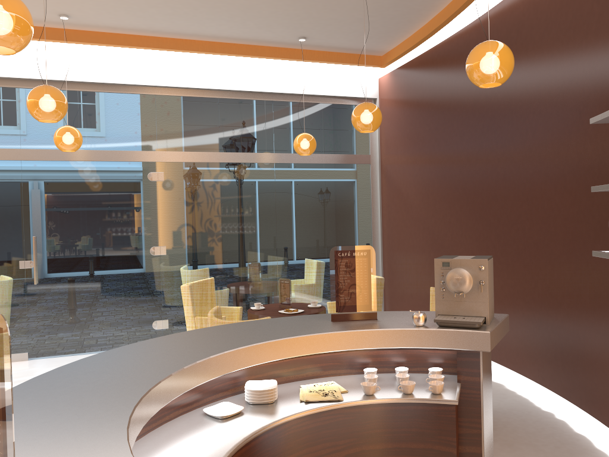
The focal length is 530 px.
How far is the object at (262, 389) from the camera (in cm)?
249.2
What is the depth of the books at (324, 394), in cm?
253.1
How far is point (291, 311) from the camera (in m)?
5.629
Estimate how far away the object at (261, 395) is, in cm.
249.3
